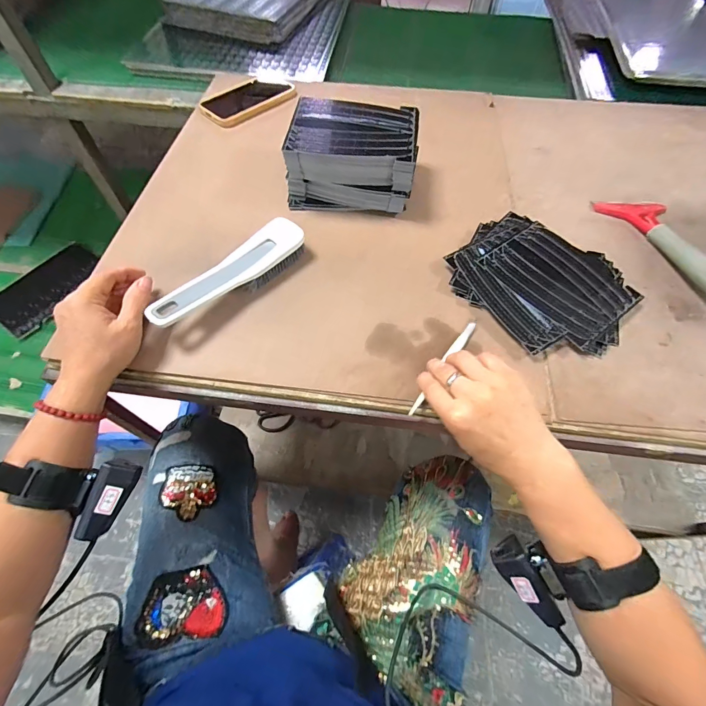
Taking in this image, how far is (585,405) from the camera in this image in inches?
14.43

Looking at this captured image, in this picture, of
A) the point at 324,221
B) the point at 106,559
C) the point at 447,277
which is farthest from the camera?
the point at 106,559

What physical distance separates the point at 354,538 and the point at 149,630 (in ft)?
2.03

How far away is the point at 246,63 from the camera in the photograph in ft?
2.45

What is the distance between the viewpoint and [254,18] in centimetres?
78.9

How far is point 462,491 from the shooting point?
0.54 metres

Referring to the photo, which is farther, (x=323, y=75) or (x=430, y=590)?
(x=323, y=75)

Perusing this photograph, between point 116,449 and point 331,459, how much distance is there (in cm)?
48.8

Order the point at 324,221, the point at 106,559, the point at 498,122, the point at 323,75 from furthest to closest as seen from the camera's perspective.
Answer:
the point at 106,559
the point at 323,75
the point at 498,122
the point at 324,221

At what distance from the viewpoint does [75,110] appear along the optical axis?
76.9 centimetres

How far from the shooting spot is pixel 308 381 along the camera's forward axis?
0.37m

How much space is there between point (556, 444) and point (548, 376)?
110 millimetres

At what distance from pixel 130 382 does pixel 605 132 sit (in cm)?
81.7

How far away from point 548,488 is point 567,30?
43.04 inches

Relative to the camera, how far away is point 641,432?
1.174ft

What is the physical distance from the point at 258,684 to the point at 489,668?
33.43 inches

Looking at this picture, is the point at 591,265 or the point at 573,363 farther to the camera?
the point at 591,265

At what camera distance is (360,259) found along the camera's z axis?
46.2 centimetres

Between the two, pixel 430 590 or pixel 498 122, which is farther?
pixel 498 122

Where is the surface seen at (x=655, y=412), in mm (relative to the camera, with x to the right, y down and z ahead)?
(308, 61, 363)

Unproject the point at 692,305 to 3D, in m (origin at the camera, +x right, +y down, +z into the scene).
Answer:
(0.412, -0.058, 0.432)

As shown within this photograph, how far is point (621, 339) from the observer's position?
0.41 meters

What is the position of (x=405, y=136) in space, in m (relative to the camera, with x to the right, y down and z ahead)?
(0.065, -0.266, 0.438)
